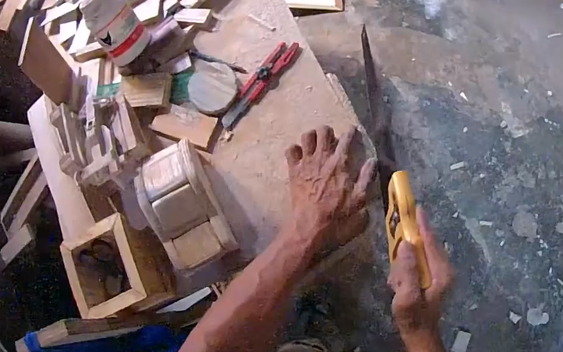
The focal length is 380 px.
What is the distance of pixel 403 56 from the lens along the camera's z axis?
1.57 meters

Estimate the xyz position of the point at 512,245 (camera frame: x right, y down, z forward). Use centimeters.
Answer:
(93.4, 30.9, 131.3)

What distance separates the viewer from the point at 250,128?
573mm

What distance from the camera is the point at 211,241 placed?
1.589 ft

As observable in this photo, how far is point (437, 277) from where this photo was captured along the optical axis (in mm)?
374

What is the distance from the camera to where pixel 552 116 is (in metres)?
1.44

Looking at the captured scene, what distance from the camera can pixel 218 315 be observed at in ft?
1.18

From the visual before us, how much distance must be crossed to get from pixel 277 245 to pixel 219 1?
45.5cm

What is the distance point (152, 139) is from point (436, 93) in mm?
1347

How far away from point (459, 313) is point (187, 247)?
1.21 meters

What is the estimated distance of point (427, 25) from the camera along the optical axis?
64.08 inches

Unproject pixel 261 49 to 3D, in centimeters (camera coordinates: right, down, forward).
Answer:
(-4.1, -20.9, 60.5)

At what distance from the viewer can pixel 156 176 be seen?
1.590ft

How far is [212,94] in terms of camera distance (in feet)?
1.83

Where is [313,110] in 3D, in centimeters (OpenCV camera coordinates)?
(4.9, -10.1, 57.3)
